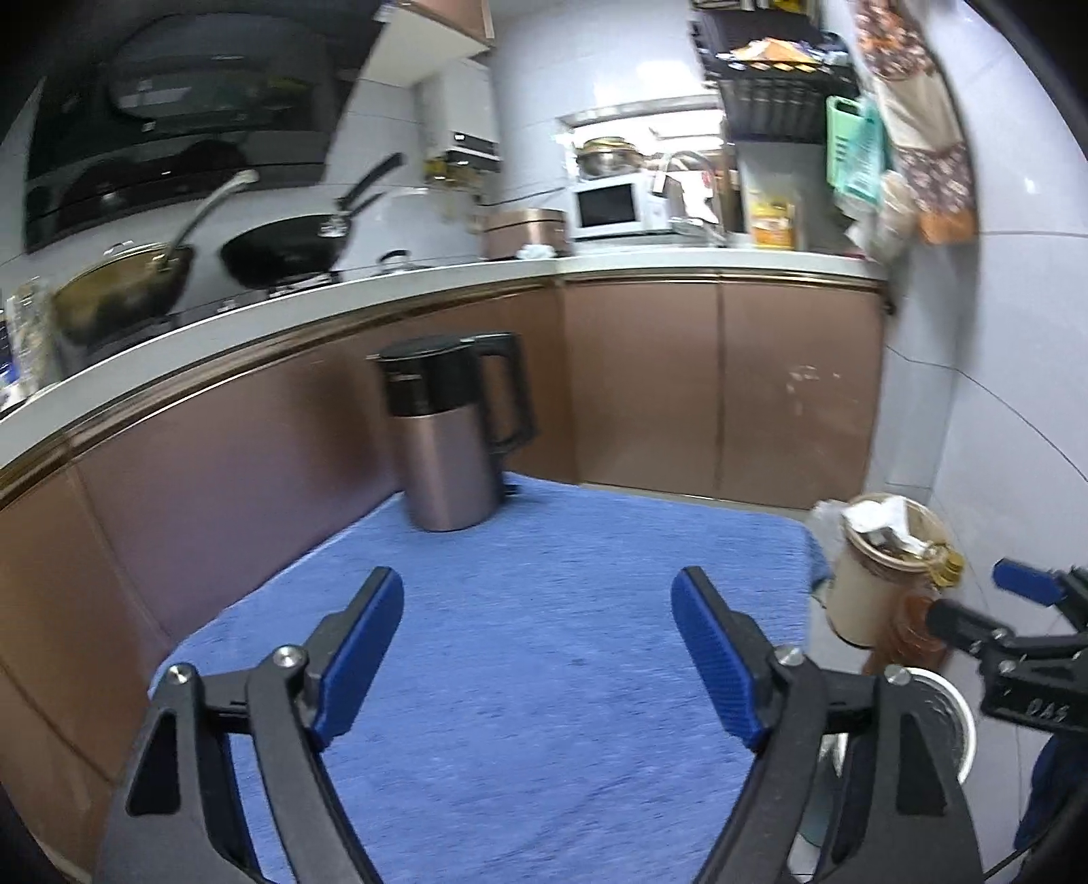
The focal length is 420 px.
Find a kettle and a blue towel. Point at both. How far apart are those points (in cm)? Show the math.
Kettle: pixel (451, 455), depth ≈ 51.8 cm
Blue towel: pixel (538, 732), depth ≈ 26.9 cm
Offset in the image plane ≈ 23.8 cm
Depth offset = 51.8 − 26.9 = 24.9 cm
Total distance = √(offset in the image plane² + depth offset²) = √(23.8² + 24.9²) = 34.4 cm
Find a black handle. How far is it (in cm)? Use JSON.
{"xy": [394, 160], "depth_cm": 55.9}
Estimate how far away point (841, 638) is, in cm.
71.8
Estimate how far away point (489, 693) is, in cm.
30.8
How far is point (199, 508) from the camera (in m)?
0.379
